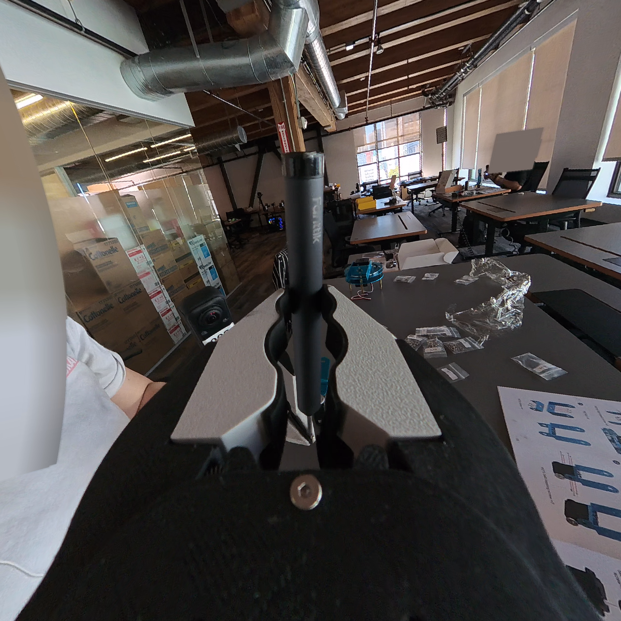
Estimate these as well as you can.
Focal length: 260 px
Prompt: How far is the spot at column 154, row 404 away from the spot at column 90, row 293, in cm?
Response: Approx. 281.9 cm.

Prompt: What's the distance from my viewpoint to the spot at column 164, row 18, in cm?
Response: Approx. 289.3 cm.

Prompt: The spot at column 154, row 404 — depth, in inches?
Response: Approx. 2.8 in.

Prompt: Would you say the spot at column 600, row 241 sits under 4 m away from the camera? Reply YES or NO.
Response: YES.

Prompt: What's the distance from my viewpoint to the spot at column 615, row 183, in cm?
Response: Approx. 374.8 cm.

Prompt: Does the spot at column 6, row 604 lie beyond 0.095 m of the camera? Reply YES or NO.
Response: YES.

